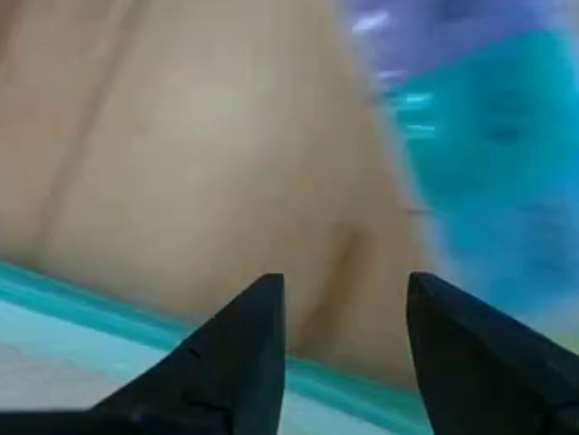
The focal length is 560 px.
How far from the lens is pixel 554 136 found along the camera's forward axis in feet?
0.40

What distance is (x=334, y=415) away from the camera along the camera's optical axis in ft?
0.49

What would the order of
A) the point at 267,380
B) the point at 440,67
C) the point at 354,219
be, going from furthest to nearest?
the point at 354,219 > the point at 440,67 > the point at 267,380

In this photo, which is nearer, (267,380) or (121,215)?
(267,380)

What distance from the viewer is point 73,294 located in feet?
0.49

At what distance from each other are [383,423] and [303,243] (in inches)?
2.09

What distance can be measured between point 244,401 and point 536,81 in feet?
0.32

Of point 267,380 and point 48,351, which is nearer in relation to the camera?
point 267,380

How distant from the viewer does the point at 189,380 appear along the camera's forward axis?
0.06 metres

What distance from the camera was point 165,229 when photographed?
0.494 ft

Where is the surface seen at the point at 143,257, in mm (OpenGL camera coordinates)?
(-39, -11, -151)

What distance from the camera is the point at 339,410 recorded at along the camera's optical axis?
14.9 centimetres

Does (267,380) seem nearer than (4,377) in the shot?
Yes

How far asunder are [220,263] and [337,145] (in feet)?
0.15

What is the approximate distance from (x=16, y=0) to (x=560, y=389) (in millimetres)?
153

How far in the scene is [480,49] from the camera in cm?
12.2

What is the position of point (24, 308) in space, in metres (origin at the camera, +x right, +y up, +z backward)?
(-0.068, -0.023, -0.144)

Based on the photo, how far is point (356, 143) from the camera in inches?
6.05

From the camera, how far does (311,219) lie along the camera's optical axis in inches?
6.04

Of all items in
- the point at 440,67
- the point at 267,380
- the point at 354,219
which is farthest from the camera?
the point at 354,219

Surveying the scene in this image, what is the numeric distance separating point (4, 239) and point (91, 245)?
0.02 m

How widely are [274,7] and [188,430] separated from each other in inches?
5.13

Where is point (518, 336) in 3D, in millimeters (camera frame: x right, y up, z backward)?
(32, -17, -77)
